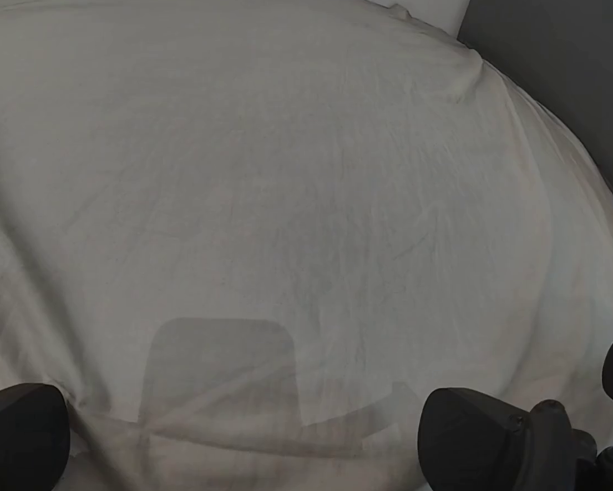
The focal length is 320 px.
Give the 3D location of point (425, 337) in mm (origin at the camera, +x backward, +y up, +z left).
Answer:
(-134, -41, -54)

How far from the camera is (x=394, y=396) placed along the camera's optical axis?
0.371 feet

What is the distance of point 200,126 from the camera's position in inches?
6.95

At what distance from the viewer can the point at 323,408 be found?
103 millimetres

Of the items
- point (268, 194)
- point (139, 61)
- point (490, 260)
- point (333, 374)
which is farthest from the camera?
point (139, 61)

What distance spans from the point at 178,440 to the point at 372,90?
1.030ft

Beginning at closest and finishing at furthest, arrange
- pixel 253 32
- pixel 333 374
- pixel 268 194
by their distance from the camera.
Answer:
pixel 333 374, pixel 268 194, pixel 253 32

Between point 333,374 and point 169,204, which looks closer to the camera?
point 333,374

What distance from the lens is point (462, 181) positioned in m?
0.229

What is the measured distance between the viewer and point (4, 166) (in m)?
0.114

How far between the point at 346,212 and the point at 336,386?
8.9 centimetres

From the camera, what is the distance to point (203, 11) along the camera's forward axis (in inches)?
13.54

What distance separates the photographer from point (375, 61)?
357 mm

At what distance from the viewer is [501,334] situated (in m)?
0.149

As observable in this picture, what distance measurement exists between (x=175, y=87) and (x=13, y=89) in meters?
0.142

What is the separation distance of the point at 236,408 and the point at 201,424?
1.3 cm

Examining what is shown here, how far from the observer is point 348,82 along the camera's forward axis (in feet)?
0.921

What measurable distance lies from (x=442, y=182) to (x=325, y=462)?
7.64 inches

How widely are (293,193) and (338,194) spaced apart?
2.6 centimetres

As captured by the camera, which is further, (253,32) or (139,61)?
(253,32)

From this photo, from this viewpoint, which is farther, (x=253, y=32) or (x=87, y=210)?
(x=253, y=32)

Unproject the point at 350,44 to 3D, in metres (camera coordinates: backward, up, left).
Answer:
(-0.384, 0.277, -0.073)

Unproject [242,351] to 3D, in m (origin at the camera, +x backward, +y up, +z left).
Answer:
(-0.107, -0.038, 0.022)
